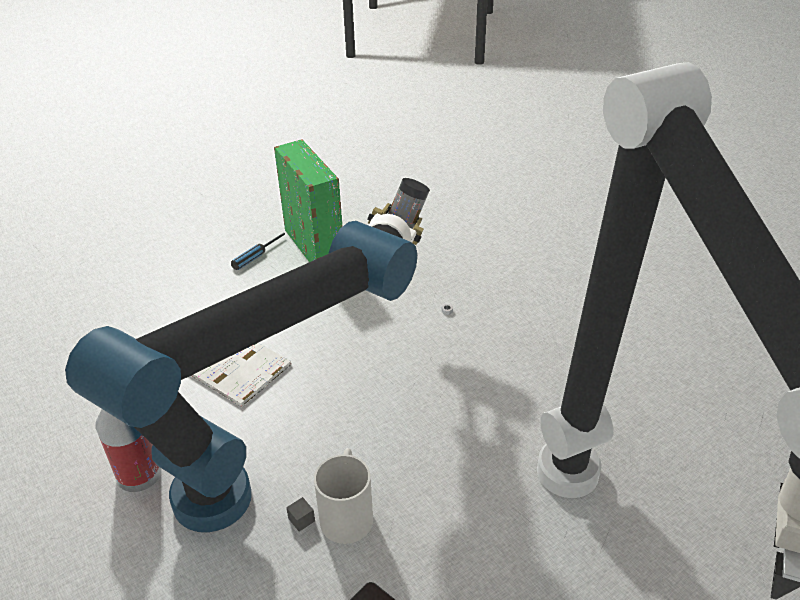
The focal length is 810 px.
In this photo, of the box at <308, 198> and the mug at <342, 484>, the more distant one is the box.
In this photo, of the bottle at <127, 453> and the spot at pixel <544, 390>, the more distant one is the spot at pixel <544, 390>.
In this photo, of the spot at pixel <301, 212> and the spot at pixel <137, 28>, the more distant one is the spot at pixel <137, 28>.
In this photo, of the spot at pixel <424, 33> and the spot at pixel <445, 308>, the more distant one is the spot at pixel <424, 33>.
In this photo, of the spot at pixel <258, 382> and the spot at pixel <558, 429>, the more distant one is the spot at pixel <258, 382>.
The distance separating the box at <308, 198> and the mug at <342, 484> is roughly 0.57 m.
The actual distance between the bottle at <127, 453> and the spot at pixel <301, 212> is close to 0.60 m.
